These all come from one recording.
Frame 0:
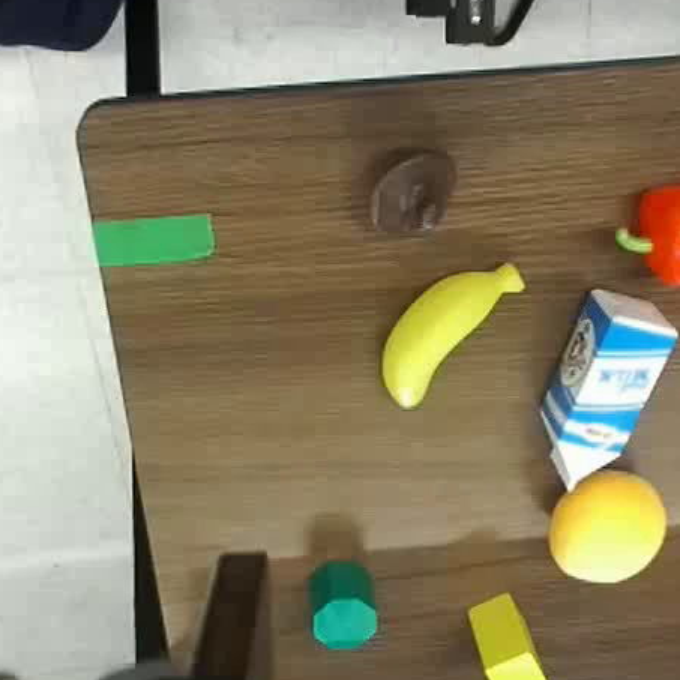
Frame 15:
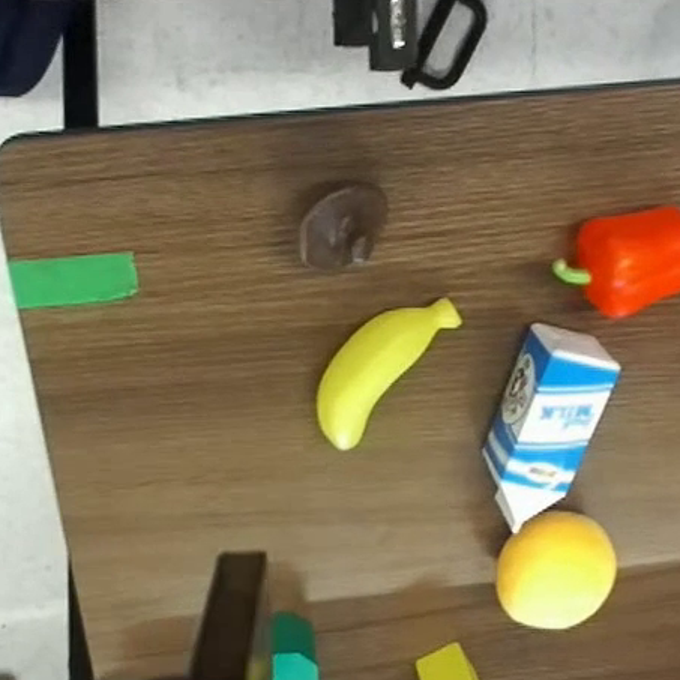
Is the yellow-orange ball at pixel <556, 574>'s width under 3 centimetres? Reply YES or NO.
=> NO
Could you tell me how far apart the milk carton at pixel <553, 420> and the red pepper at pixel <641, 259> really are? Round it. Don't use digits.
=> ten centimetres
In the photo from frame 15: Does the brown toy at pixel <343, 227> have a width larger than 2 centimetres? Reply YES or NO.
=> YES
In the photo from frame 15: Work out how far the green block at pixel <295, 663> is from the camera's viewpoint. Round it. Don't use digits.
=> sixty-five centimetres
